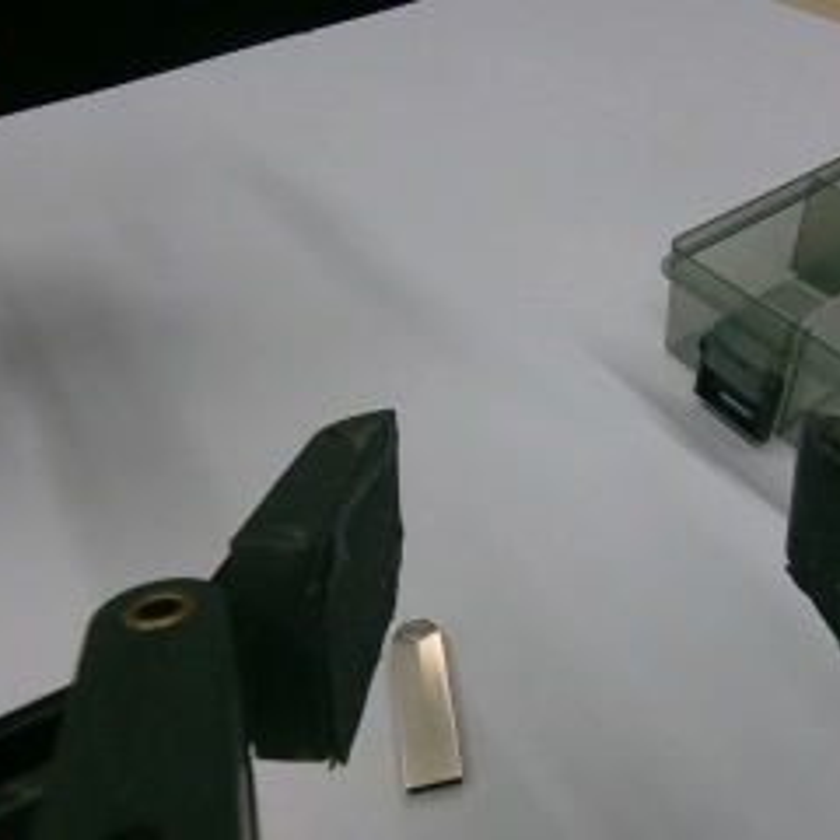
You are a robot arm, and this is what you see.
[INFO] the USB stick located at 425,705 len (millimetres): 39
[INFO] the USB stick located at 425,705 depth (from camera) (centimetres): 17
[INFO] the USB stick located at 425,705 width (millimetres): 14
